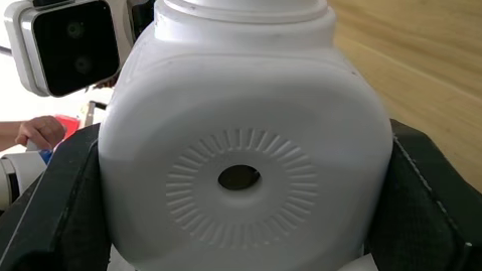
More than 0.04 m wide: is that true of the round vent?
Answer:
no
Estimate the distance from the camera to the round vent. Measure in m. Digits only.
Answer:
0.079
